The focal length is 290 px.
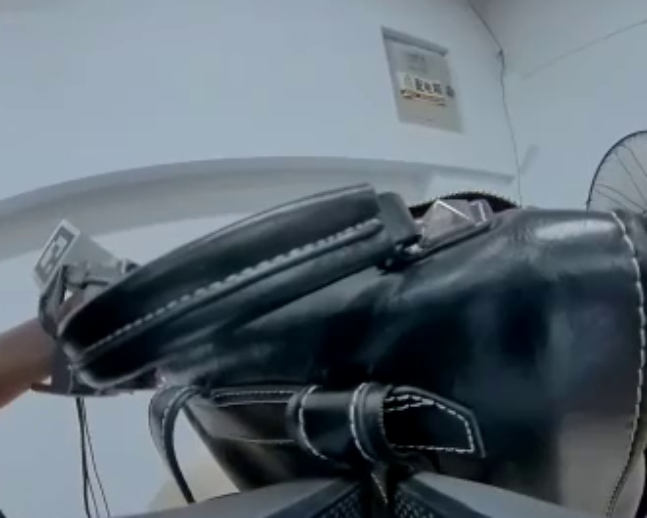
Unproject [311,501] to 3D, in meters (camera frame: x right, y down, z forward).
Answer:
(-0.007, 0.073, 0.072)

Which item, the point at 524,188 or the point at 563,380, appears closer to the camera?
the point at 563,380

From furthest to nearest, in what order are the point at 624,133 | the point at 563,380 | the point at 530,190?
1. the point at 530,190
2. the point at 624,133
3. the point at 563,380

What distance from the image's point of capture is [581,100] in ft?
3.896

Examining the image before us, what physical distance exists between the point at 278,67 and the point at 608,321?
1.379 m

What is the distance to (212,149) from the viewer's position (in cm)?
104.3

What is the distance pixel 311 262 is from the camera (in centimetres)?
9.8

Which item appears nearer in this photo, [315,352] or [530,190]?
[315,352]

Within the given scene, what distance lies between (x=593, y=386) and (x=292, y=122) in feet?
4.071

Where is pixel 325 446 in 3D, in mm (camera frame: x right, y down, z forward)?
(-1, 65, 91)

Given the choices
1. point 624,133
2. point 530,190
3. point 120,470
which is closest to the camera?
point 120,470

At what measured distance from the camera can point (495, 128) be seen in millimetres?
1545

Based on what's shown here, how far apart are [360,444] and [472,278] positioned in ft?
0.227

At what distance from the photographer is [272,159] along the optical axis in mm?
1130

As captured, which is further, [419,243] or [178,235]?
[178,235]

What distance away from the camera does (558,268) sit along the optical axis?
3.12 inches

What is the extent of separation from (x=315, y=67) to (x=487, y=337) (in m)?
1.407

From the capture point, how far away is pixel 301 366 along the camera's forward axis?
0.103 m

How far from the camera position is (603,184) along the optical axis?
925 millimetres

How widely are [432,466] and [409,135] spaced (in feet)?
4.733

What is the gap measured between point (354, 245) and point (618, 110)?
73.91 inches

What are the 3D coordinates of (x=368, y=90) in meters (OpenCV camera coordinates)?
(0.177, -0.762, 1.278)

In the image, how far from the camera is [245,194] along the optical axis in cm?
120.4
